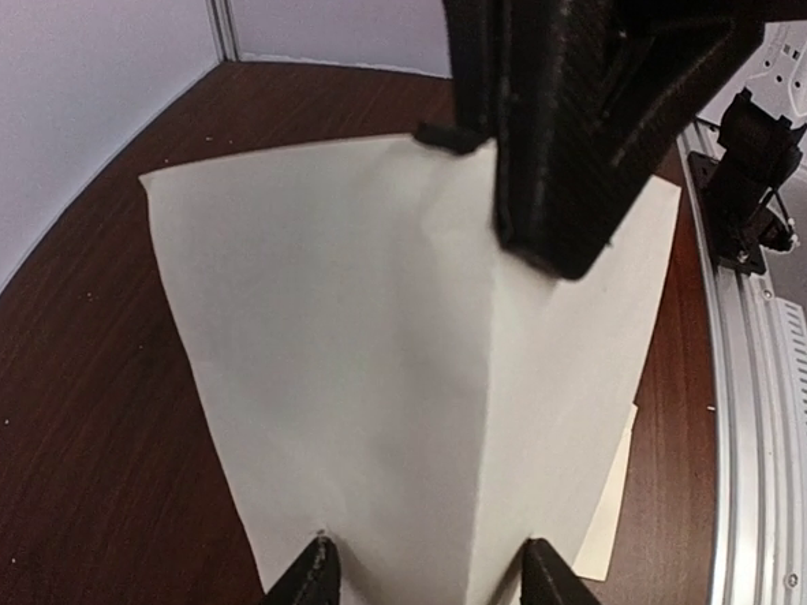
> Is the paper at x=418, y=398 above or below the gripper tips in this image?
above
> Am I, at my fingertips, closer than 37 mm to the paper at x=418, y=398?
no
